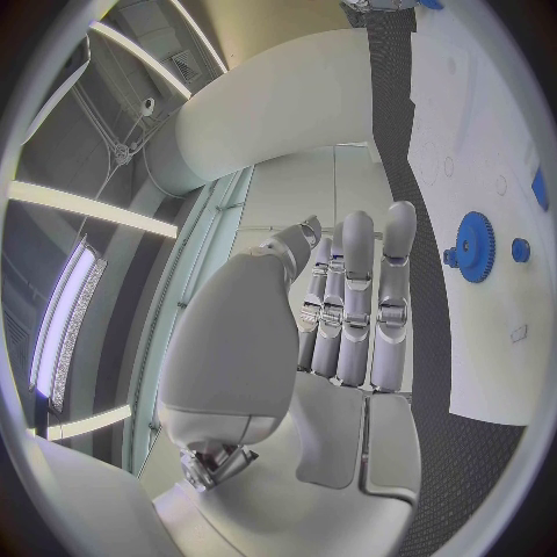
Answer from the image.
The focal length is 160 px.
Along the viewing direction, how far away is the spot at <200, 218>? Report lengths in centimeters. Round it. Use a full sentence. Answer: Looking through the camera, the spot at <200, 218> is about 170 cm away.
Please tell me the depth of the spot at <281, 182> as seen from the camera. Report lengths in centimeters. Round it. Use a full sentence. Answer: Relative to the camera, the spot at <281, 182> sits at a depth of 134 cm.
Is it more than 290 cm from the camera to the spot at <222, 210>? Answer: no
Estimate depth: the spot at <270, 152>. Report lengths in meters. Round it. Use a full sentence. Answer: The depth of the spot at <270, 152> is 1.03 m.
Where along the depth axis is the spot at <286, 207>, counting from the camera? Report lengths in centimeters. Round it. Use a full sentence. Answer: The estimated depth of the spot at <286, 207> from the camera is 122 cm.
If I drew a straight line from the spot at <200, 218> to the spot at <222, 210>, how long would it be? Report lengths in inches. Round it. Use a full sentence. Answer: Measured in 3D, the distance from the spot at <200, 218> to the spot at <222, 210> is 14 in.
